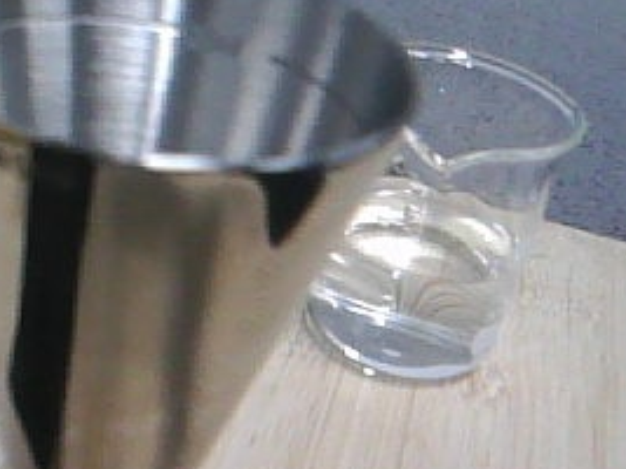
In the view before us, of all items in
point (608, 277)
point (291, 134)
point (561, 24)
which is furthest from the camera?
point (561, 24)

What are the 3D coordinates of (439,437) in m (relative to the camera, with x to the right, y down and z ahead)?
(0.026, 0.042, 0.242)

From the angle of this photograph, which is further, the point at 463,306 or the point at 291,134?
the point at 463,306

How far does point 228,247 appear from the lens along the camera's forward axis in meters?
0.09

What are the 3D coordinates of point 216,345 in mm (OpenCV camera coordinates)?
(-8, 9, 98)

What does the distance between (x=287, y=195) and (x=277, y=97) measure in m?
0.03

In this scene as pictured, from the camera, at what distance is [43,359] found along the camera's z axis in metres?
0.10

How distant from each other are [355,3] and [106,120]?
40.2 centimetres

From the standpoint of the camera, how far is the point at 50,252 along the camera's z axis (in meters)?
0.09

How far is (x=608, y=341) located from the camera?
0.29 meters

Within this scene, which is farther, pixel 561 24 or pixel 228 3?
pixel 561 24

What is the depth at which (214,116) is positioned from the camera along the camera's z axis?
119mm

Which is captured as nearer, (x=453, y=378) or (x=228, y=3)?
(x=228, y=3)

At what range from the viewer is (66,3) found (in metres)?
0.11

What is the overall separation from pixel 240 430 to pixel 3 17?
0.14 metres

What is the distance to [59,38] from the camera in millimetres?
115

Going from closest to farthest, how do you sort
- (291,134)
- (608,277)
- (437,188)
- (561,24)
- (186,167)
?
(186,167)
(291,134)
(437,188)
(608,277)
(561,24)

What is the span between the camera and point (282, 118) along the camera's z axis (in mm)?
116

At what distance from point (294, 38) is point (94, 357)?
0.04 m

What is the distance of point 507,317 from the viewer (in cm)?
28.8

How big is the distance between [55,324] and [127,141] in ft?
0.10

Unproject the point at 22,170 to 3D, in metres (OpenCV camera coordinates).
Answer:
(-0.021, -0.005, 0.082)

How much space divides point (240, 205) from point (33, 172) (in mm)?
15
